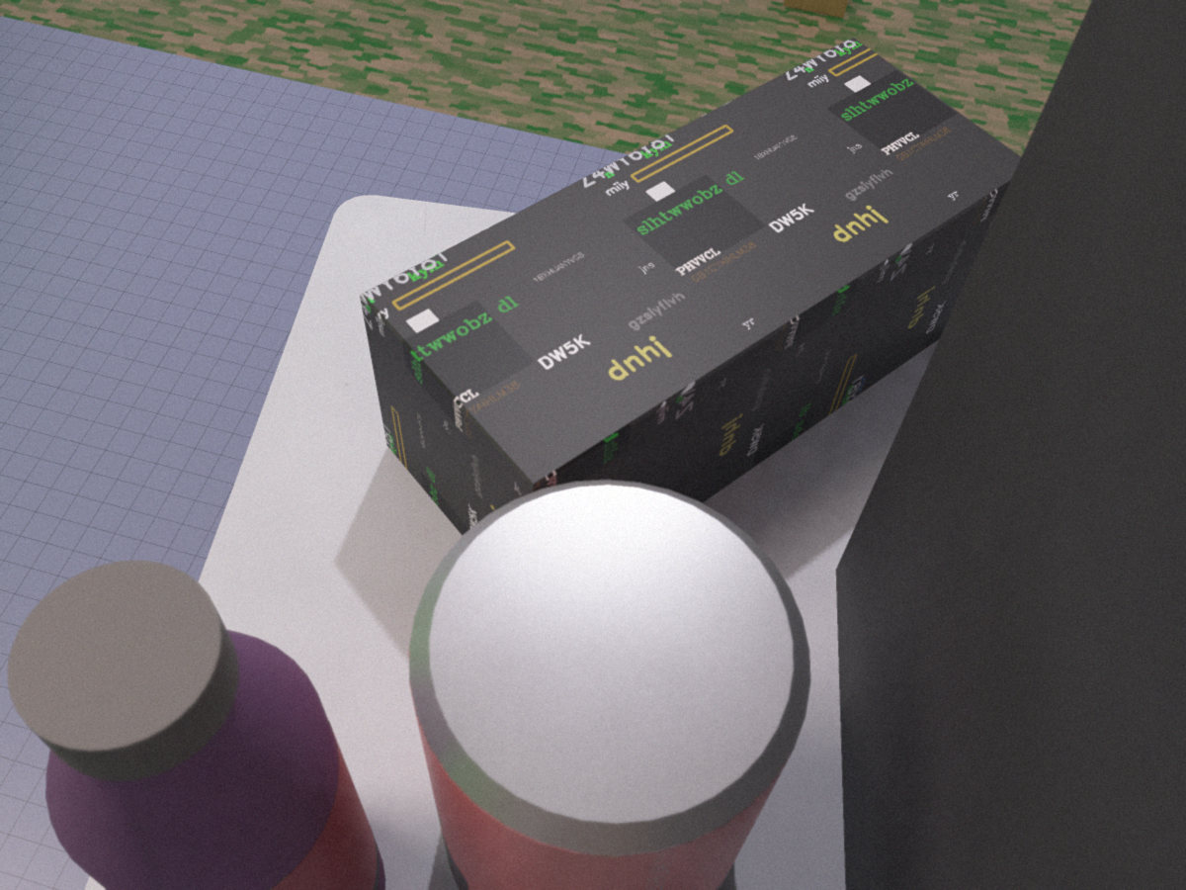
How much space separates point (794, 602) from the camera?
220mm

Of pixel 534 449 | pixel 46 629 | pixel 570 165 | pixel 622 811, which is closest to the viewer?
pixel 46 629

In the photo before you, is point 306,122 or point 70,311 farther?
point 306,122

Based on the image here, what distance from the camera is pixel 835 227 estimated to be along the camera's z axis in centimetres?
32.6

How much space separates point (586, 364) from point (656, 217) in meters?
0.057

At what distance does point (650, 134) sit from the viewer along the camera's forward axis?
150.5 cm

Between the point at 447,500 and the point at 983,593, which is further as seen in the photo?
the point at 447,500

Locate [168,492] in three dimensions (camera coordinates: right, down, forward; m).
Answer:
(-0.129, 0.015, 0.352)

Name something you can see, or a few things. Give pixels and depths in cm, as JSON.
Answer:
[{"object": "bottle", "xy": [183, 743], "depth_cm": 17.0}, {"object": "can", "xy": [605, 690], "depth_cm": 20.5}]

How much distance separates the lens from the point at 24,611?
1.076ft

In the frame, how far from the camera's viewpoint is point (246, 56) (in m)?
1.559

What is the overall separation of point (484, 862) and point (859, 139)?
23.4cm

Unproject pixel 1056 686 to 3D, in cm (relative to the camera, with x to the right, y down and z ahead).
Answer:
(7.0, 3.6, 17.4)

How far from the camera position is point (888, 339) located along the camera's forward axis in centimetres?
36.5

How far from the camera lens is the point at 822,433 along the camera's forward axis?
14.75 inches

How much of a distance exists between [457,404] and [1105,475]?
16.3 cm

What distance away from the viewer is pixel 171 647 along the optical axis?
17.0cm

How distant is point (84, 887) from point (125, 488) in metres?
0.118
